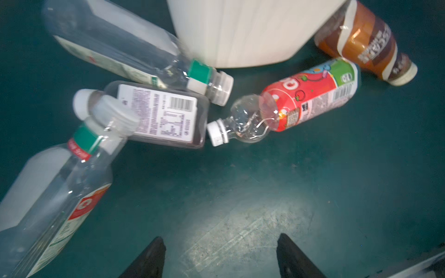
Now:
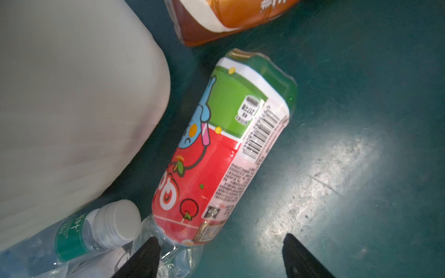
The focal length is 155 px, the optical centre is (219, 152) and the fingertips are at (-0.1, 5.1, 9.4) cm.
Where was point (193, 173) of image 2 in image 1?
[311, 83]
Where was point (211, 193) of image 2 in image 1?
[313, 96]
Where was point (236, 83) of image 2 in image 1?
[347, 66]
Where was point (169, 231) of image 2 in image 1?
[282, 99]
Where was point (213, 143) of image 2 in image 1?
[327, 78]
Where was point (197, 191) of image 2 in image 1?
[308, 91]
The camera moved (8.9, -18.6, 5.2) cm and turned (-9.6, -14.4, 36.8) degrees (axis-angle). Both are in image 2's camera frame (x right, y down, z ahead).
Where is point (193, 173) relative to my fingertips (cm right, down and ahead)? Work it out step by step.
In image 1: (311, 83)
Lens distortion: small
Without the rotation = (311, 83) rotated by (9.6, 14.4, -36.8) degrees = (294, -37)
Disparity in y = -37 − 173 = -210 px
Pixels from centre = -37 − 152 = -189 px
Depth = (focal length × move down − pixels from centre × move ahead) ÷ disparity = (155 × (-18.6) − (-189) × 5.2) ÷ (-210) = (-2883 − (-982.8)) ÷ (-210) = -1900.2 ÷ (-210) = 9.0 cm
Right of the camera = (x − centre x) × depth ÷ focal length = (193 − 219) × 9.0 ÷ 155 = -1.5 cm
Down from the camera = (y − centre y) × depth ÷ focal length = (173 − 152) × 9.0 ÷ 155 = 1.2 cm
From the fingertips = (right, down, depth) − fingertips = (-1.5, 1.2, 9.0) − (-0.1, 5.1, 9.4) = (-1.4, -3.9, -0.4) cm
Would the fingertips close on that exact spot? no
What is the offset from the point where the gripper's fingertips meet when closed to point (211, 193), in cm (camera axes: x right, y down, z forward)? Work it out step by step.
In image 1: (313, 96)
Lens distortion: small
Without the rotation = (313, 96) rotated by (9.6, 14.4, -36.8) degrees = (306, -24)
Disparity in y = -24 − 193 = -217 px
Pixels from centre = -24 − 152 = -176 px
Depth = (focal length × move down − pixels from centre × move ahead) ÷ disparity = (155 × (-18.6) − (-176) × 5.2) ÷ (-217) = (-2883 − (-915.2)) ÷ (-217) = -1967.8 ÷ (-217) = 9.1 cm
Right of the camera ≈ -0.5 cm
Down from the camera ≈ 2.2 cm
From the fingertips = (right, down, depth) − fingertips = (-0.5, 2.2, 9.1) − (-0.1, 5.1, 9.4) = (-0.4, -2.9, -0.3) cm
Would the fingertips close on that exact spot? no
